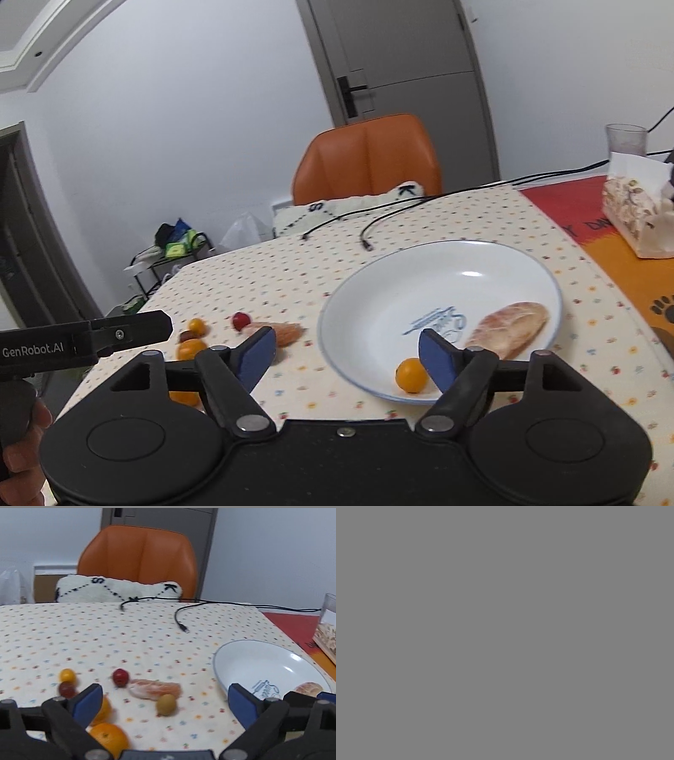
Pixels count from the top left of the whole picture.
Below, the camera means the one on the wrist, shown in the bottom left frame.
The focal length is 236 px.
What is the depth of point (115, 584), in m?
0.851
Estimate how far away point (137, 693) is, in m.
0.301
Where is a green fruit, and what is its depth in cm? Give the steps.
Position in the image: (166, 704)
Edge pixels: (156, 705), (177, 705)
Apparent span = 177 - 156 = 21 px
Physical span ≈ 2.6 cm
Distance from the camera = focal length × physical span / apparent span = 236 × 2.6 / 21 = 29.2 cm
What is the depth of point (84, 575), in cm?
84.9
